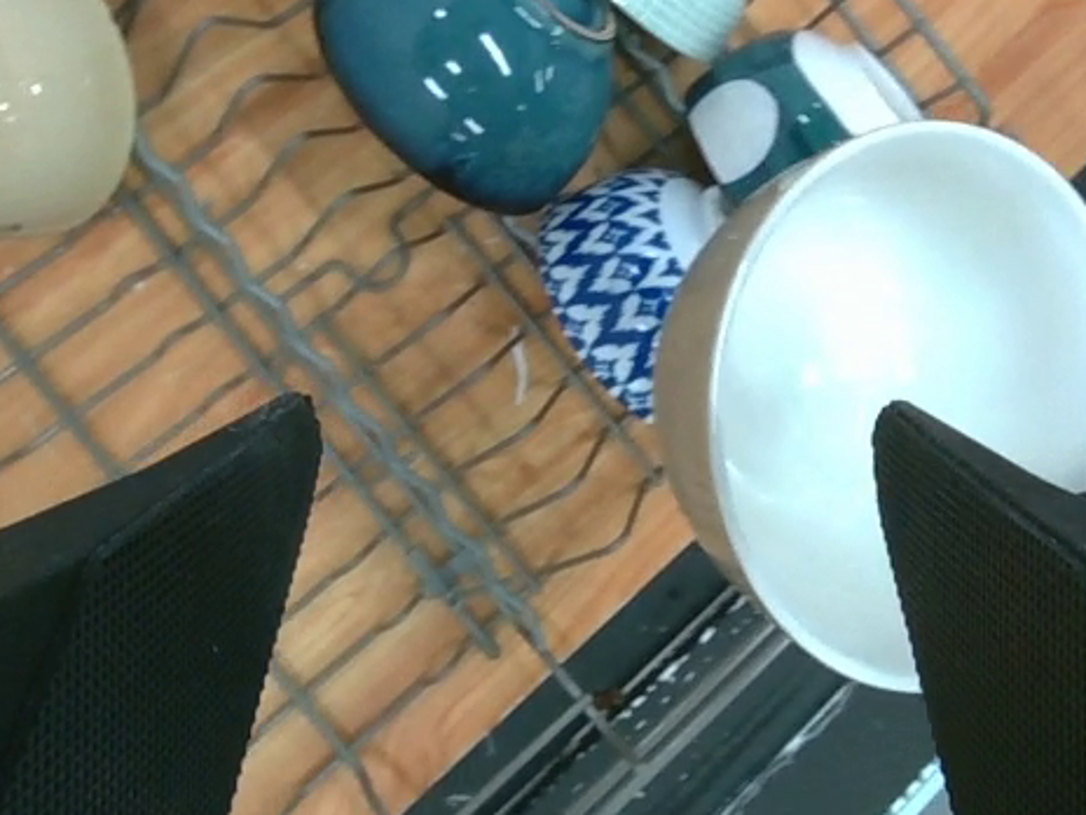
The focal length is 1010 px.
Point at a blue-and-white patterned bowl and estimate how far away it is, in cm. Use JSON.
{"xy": [623, 233], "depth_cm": 37.1}
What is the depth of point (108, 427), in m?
0.406
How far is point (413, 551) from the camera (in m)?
0.415
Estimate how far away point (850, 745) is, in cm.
45.3
